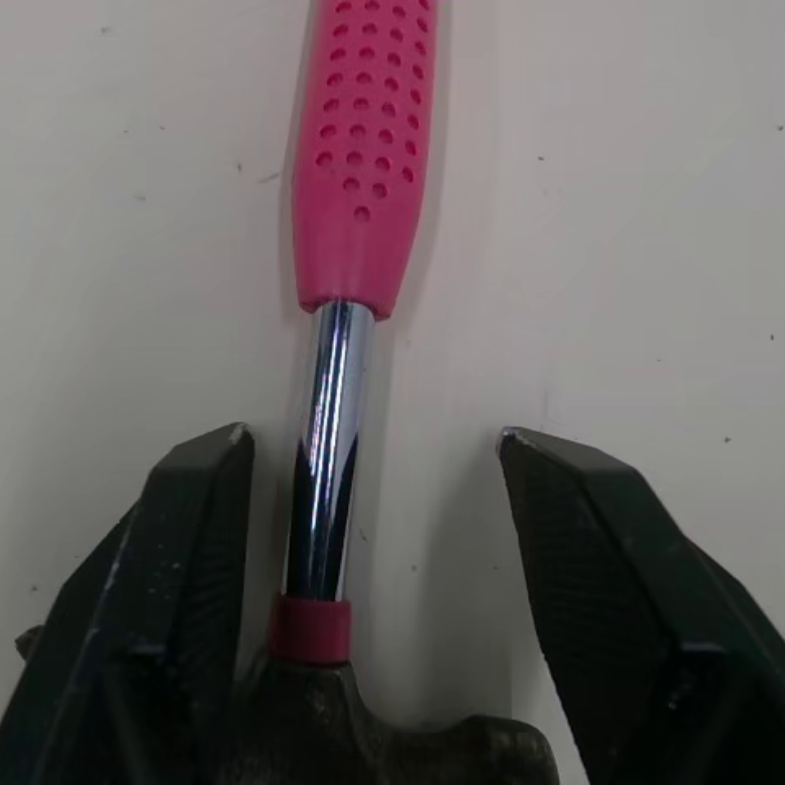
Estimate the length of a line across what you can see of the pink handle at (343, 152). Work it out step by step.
Physical span ≈ 2.1 cm
Edges: (298, 148), (425, 161)
Span in pixels = √((425 − 298)² + (161 − 148)²) = 128 px
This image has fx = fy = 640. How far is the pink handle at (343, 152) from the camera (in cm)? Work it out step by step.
Distance from the camera = focal length × physical span ÷ span in pixels = 640 × 2.1 ÷ 128 = 10.5 cm
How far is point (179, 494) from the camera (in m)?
0.07
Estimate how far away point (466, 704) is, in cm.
9.3
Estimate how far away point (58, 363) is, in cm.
10.2
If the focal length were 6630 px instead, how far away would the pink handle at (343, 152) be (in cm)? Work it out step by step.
Distance from the camera = focal length × physical span ÷ span in pixels = 6630 × 2.1 ÷ 128 = 108.8 cm
